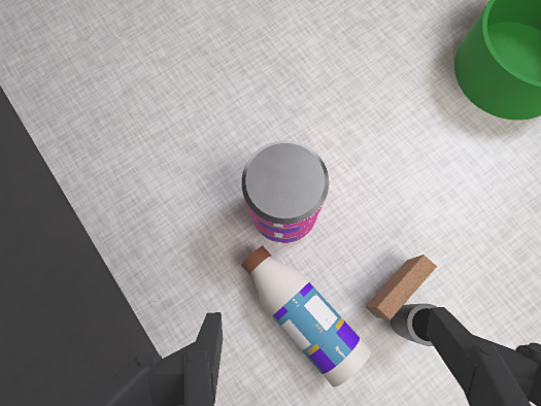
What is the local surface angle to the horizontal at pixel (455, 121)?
0 degrees
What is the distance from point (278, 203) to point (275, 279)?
8.6 centimetres
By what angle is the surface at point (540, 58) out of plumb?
90 degrees
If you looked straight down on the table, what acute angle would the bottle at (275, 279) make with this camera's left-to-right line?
48 degrees
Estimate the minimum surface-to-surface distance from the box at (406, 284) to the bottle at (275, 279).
2.8 centimetres
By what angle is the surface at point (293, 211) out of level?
1 degree
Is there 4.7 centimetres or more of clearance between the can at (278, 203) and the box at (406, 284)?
yep
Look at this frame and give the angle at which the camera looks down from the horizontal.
75 degrees
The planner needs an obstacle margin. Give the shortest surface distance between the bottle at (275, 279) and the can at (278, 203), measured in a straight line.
1.1 centimetres
